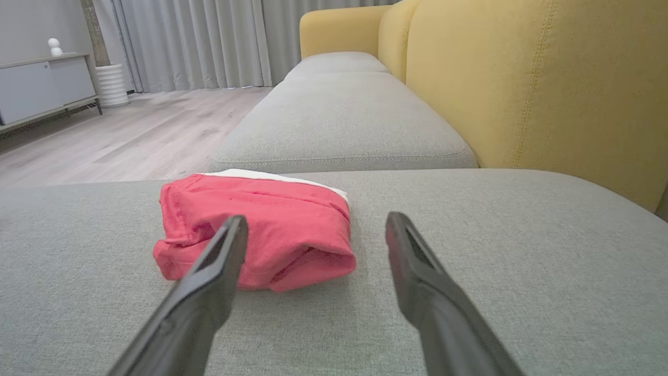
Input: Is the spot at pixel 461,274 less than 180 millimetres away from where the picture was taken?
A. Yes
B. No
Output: B. No
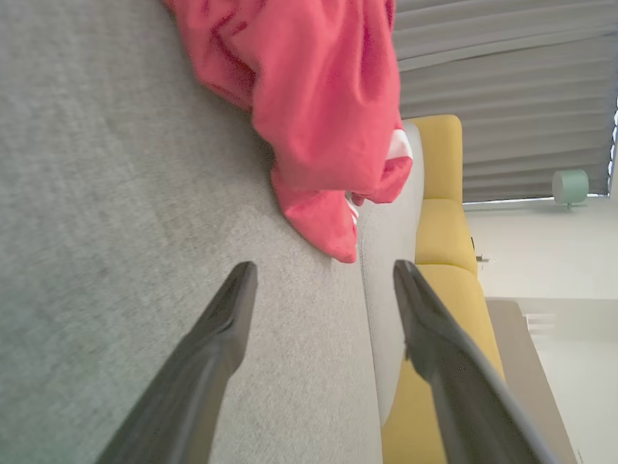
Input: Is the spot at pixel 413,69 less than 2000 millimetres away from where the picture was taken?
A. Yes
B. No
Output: B. No
